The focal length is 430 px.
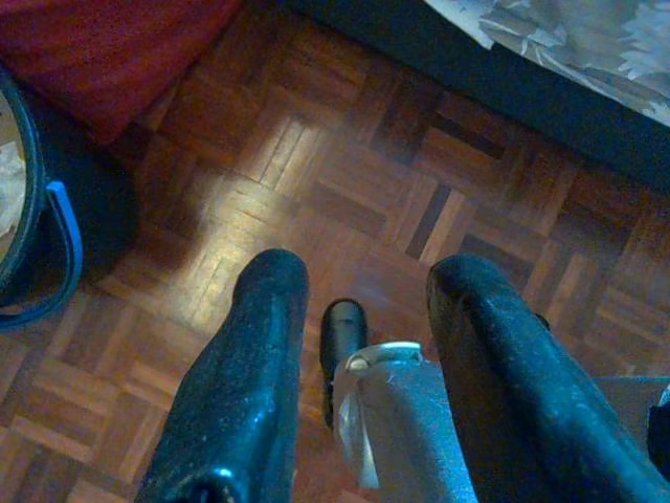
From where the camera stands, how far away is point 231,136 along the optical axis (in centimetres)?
61.8

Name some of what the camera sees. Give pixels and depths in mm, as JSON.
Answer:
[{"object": "brown parquet floor", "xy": [344, 178], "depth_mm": 631}]

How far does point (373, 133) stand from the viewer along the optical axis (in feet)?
2.067

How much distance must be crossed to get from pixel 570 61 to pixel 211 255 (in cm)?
50.2

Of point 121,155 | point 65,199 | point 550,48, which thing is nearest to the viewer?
point 65,199

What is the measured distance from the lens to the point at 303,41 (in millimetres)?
615

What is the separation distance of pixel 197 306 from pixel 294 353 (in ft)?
1.930

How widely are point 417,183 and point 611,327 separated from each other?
1.247ft

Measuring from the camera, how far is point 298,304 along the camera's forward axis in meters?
0.082

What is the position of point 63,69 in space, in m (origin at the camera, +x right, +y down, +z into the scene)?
(-0.271, -0.182, 0.421)

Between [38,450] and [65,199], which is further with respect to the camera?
[38,450]

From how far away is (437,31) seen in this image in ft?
1.597

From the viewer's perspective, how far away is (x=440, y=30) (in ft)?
1.572

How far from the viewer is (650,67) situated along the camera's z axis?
39.1 cm

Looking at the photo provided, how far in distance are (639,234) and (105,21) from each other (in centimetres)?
76.9

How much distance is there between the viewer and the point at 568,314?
0.652 m

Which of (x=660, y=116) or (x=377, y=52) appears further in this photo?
(x=377, y=52)

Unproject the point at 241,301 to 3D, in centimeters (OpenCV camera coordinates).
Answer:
(-1.7, 0.9, 7.6)
